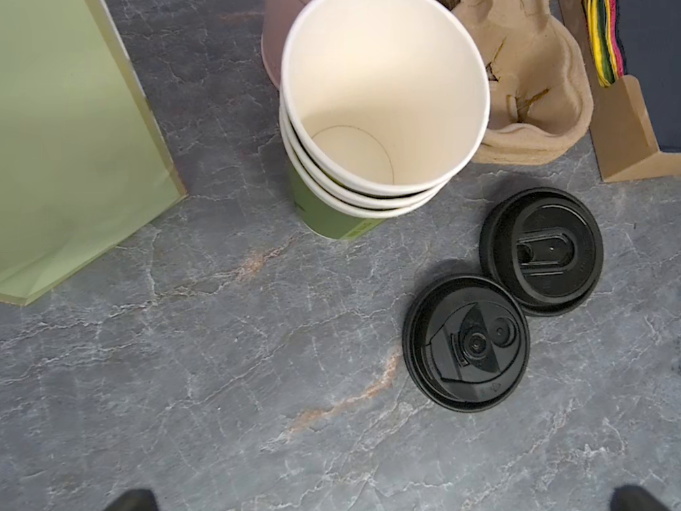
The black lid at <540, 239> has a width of 9 cm.
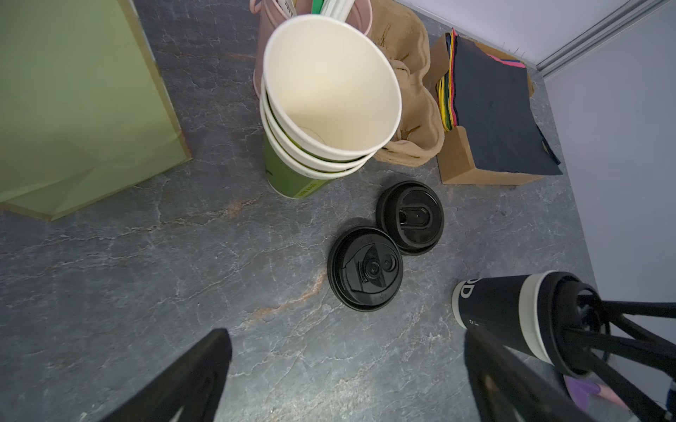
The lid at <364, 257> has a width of 8 cm.
